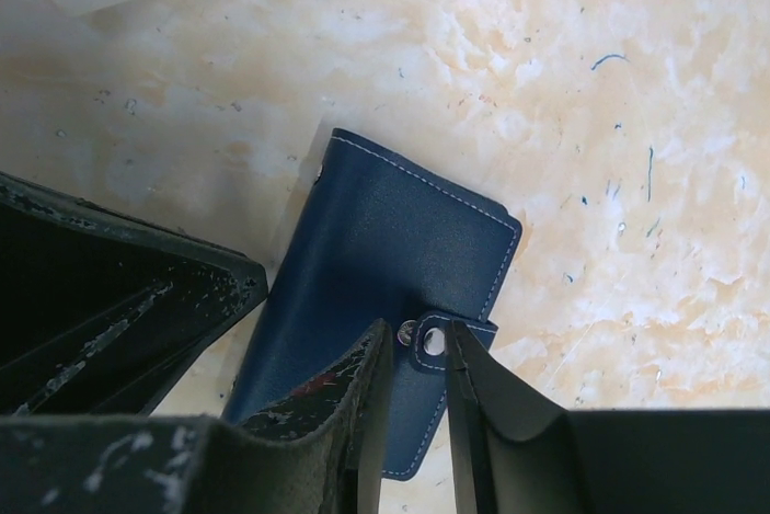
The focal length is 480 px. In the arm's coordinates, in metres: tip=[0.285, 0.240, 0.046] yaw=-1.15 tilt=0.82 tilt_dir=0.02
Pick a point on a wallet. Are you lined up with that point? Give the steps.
Wallet: at (403, 244)
Going straight down, the gripper lands at: (402, 315)
Error right in the image ≈ 0.000 m
Error up in the image ≈ 0.024 m
Image right, in the arm's axes = (cos(yaw), sin(yaw)) = (cos(-1.15), sin(-1.15)) = (0.408, -0.913)
Image up, in the arm's axes = (-sin(yaw), cos(yaw)) = (0.913, 0.408)
Move = error right × image right + error up × image up = 0.000 × (0.408, -0.913) + 0.024 × (0.913, 0.408) = (0.022, 0.010) m
Target = tip + move = (0.285, 0.240) + (0.022, 0.010) = (0.307, 0.250) m
Length of the move = √(0.022² + 0.010²) = 0.024 m
Lined up (within 0.02 m)? 0.024 ≥ 0.02, so no
